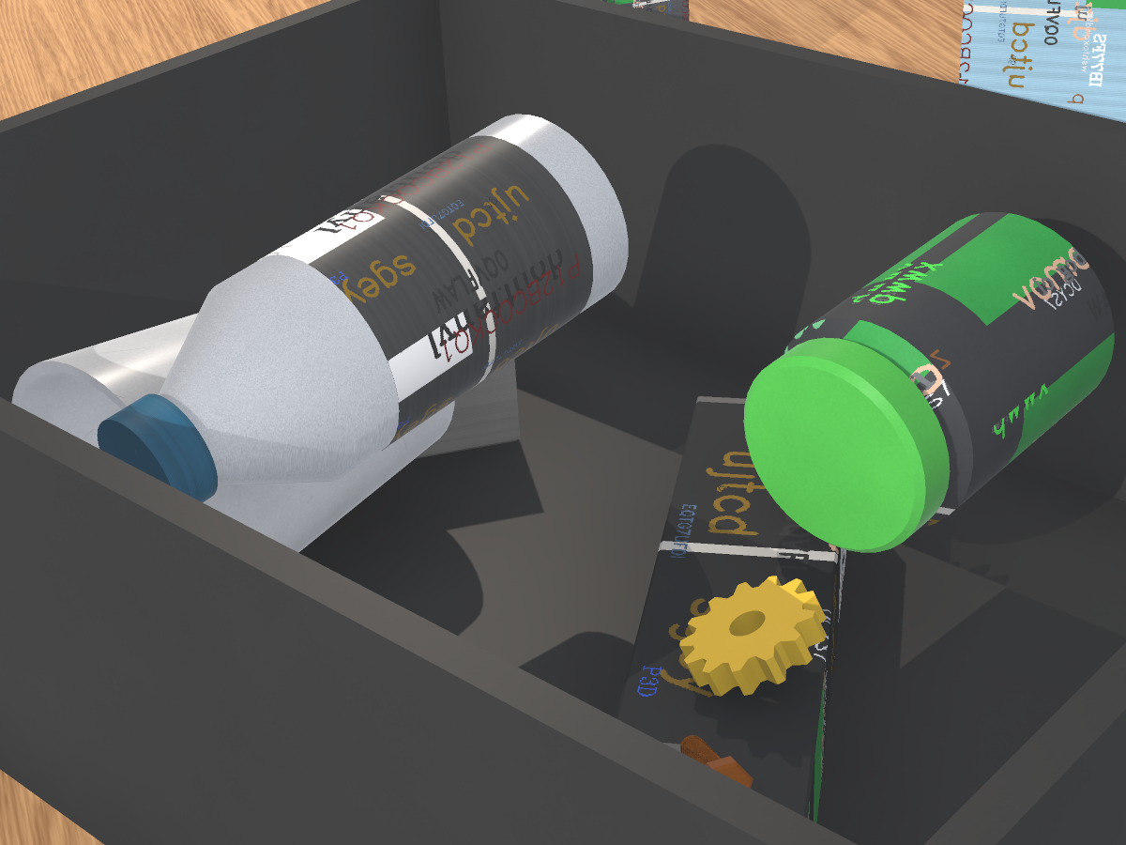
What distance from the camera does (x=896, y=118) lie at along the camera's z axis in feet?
1.93

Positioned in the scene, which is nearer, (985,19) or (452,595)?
(452,595)

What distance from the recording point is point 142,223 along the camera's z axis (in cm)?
63.2

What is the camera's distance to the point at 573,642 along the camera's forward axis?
54.1 cm

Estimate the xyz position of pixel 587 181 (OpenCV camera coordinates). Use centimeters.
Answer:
(0.7, -6.6, 52.4)

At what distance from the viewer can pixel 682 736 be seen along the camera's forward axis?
17.69 inches

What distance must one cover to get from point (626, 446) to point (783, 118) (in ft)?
0.39

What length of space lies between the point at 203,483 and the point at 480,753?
0.15 m

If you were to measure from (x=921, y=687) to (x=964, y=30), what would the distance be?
0.23 m

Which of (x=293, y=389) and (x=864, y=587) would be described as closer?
(x=293, y=389)

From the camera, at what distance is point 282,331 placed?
18.49 inches

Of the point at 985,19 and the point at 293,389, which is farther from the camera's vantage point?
the point at 985,19

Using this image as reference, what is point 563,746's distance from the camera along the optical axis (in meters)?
0.33

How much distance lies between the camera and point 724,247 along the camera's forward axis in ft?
2.16

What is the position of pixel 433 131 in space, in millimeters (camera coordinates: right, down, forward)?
(-49, -110, 723)

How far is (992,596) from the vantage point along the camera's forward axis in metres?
0.55

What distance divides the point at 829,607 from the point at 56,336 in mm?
276
